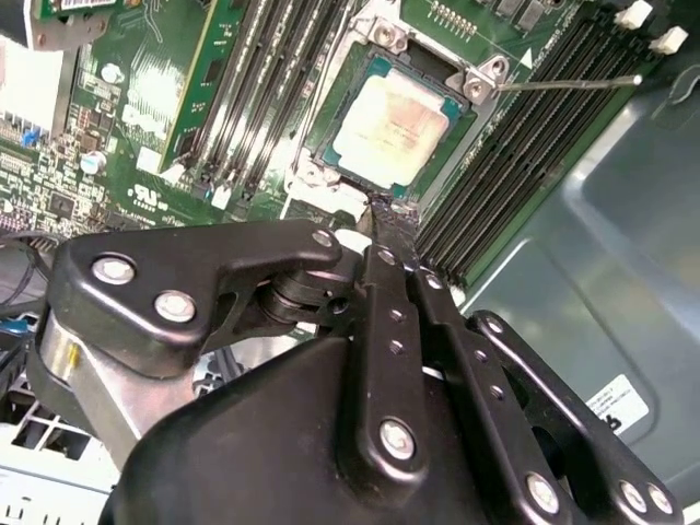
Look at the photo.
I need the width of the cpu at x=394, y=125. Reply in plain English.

The span of the cpu at x=394, y=125 from edge to edge is 0.044 meters.

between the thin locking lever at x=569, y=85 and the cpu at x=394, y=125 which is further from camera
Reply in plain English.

Of the thin locking lever at x=569, y=85 and the cpu at x=394, y=125, the more distant from the viewpoint is the cpu.

